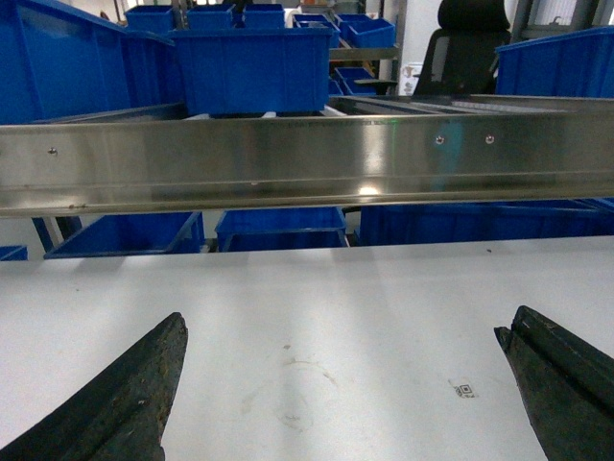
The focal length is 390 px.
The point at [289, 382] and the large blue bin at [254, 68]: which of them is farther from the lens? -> The large blue bin at [254, 68] is deeper.
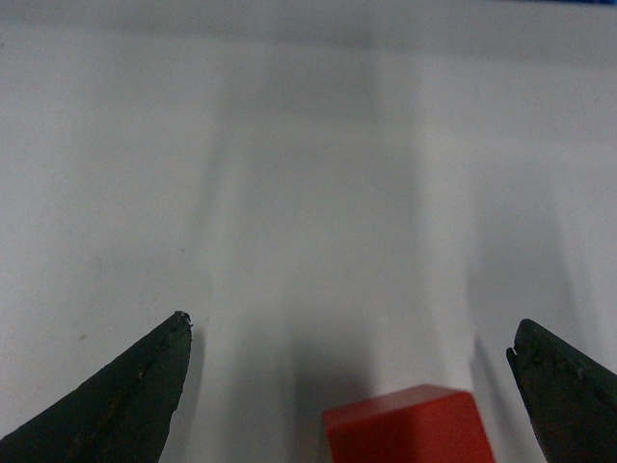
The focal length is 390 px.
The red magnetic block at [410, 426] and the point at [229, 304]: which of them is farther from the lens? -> The point at [229, 304] is deeper.
